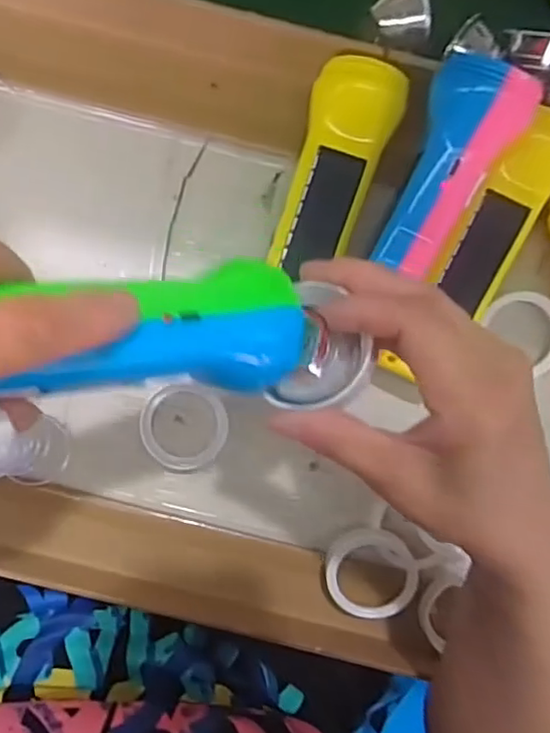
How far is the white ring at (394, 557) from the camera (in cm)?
38.7
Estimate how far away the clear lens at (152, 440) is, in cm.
39.7
